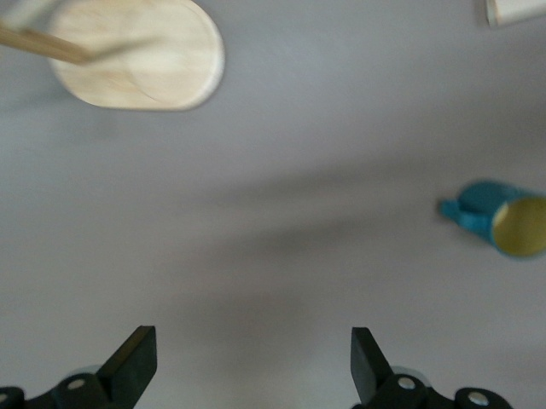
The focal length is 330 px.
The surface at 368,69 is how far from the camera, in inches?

The surface at 368,69 sits about 16.4 in away.

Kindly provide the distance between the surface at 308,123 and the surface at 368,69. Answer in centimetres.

Just about 9.9 cm.

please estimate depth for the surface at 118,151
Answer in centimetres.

Somewhere near 45.7 cm.

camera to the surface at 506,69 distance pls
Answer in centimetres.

Somewhere near 40.8 cm.

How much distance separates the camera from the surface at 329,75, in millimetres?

It's about 419 mm away.

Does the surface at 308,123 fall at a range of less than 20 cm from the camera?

no

